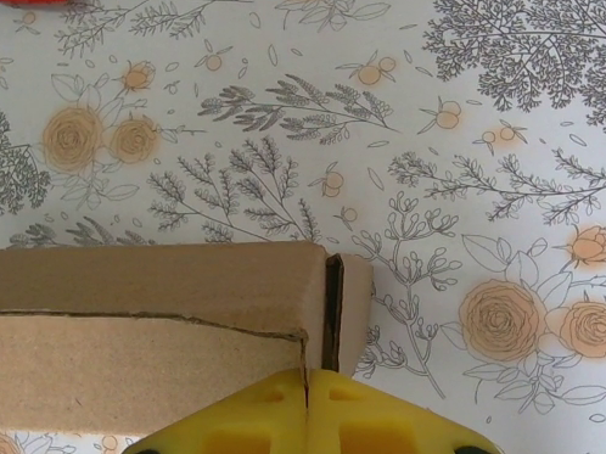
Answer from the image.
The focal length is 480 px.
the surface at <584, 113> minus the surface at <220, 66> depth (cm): -3.7
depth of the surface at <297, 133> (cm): 25.8
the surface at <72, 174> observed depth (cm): 28.1
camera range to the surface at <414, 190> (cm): 24.4
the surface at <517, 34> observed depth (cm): 24.2
